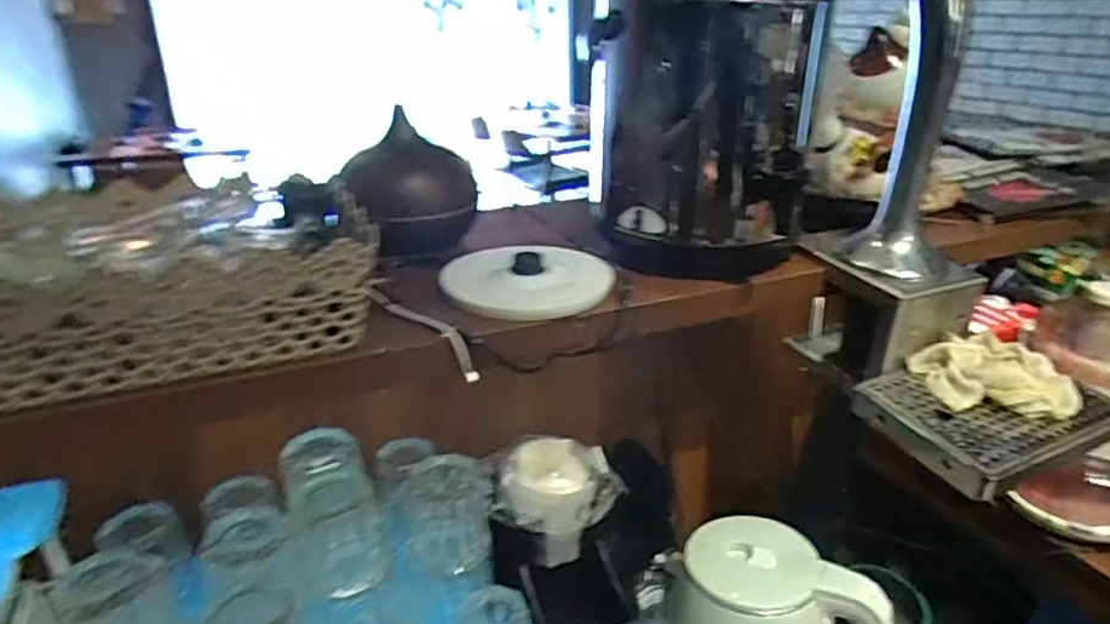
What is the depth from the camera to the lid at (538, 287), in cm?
70.0
